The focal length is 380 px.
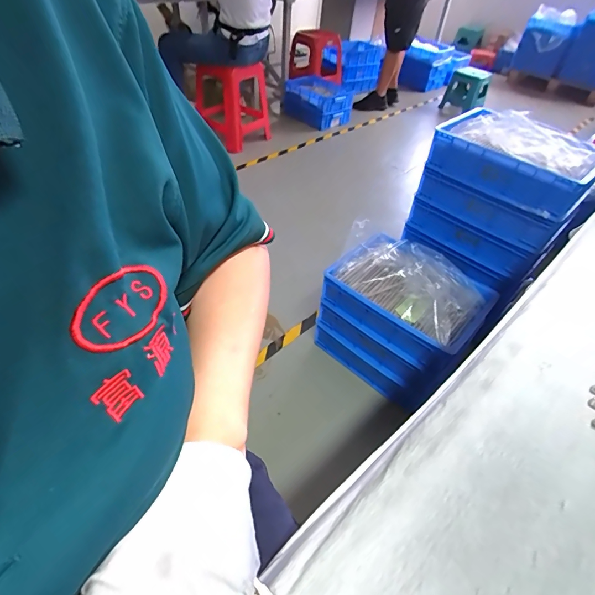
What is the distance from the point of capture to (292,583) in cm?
21.0

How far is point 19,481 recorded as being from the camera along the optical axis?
0.135 meters

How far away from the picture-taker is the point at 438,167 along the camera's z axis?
1079 millimetres

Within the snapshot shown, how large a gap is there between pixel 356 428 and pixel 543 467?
1.040 meters

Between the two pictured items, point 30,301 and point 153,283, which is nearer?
point 30,301

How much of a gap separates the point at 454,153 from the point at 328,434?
974 mm

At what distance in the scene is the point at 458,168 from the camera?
1.038m

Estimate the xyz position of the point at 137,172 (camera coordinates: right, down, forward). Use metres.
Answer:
(-0.074, -0.058, 0.175)

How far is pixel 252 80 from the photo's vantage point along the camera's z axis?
7.578 feet

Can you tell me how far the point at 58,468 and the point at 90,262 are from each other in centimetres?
7.9

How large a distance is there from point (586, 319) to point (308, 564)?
1.137ft

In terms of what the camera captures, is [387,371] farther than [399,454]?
Yes

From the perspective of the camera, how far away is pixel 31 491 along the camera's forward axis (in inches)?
5.41

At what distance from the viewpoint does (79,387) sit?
0.148 m

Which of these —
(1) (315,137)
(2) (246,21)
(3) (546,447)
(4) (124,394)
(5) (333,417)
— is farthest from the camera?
(1) (315,137)

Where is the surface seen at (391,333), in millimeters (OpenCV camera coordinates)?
(243, 92, 979)

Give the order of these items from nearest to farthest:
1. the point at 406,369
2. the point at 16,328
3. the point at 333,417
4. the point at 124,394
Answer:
the point at 16,328, the point at 124,394, the point at 406,369, the point at 333,417

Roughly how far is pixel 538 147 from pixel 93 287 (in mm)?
1165

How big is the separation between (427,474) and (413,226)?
3.640 ft

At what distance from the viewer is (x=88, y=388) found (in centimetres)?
14.9

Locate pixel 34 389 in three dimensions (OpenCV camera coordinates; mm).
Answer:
(-96, 34, 138)

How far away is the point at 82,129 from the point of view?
0.494 feet
